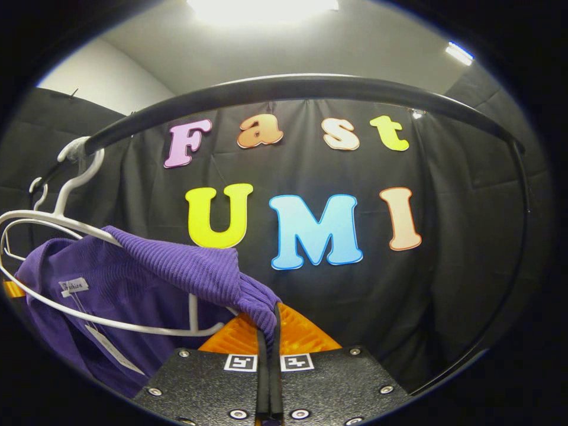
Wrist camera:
How far away does the spot at (x=262, y=117) sit from the point where this was shot? Answer in inches. -> 34.3 in.
Checking: how far is the spot at (x=142, y=168) from my camera right now? Answer in inches. -> 32.9 in.
Under 60 in from the camera, the spot at (x=297, y=199)? (yes/no) -> Yes.
Nearer to camera: the spot at (x=247, y=176), or the spot at (x=145, y=306)? -> The spot at (x=145, y=306).
At what distance from the camera does the spot at (x=265, y=300) appear? Answer in inches. -> 4.9 in.
What's the distance from my viewpoint to the spot at (x=141, y=307)? Answer in inches. -> 5.1 in.
